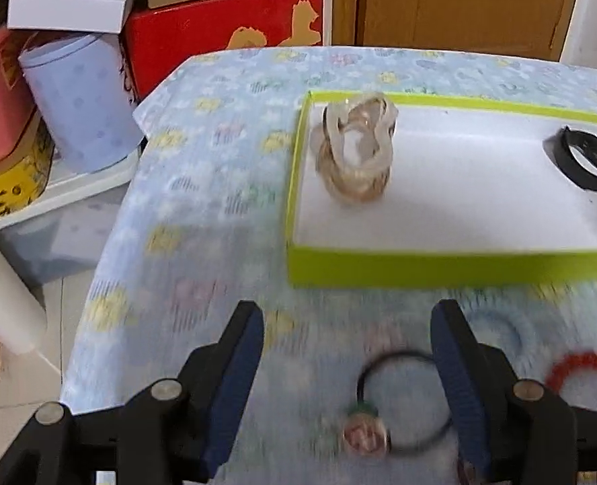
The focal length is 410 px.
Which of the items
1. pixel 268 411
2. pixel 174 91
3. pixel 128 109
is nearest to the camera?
pixel 268 411

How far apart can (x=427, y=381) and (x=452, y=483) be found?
0.168 ft

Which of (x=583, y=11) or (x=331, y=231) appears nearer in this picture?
(x=331, y=231)

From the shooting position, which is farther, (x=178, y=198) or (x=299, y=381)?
(x=178, y=198)

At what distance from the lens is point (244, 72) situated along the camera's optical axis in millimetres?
386

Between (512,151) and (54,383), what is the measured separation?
849 millimetres

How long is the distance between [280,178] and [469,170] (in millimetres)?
135

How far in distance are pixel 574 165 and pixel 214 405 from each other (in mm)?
297

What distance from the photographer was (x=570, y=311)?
19.5 centimetres

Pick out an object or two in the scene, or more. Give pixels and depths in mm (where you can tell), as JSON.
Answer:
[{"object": "round charm", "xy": [364, 436], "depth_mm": 157}, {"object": "pale shell-like bangle", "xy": [354, 158]}, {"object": "red bead bracelet", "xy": [589, 363]}, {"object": "green-rimmed white tray", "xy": [458, 262], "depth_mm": 192}, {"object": "black band", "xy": [585, 158]}, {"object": "red box", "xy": [223, 36], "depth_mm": 711}]

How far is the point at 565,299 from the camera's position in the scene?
200 millimetres

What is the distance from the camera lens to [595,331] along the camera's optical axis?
0.603ft

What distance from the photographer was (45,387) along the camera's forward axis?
0.680m

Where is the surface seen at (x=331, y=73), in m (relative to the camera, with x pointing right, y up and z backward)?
(0.030, 0.164, -0.379)

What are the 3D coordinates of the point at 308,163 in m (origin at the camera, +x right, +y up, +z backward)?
(0.007, 0.054, -0.281)

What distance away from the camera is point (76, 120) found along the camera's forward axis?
2.077 ft

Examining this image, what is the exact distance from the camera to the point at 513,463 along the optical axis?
0.201ft

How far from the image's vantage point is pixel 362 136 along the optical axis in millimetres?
250
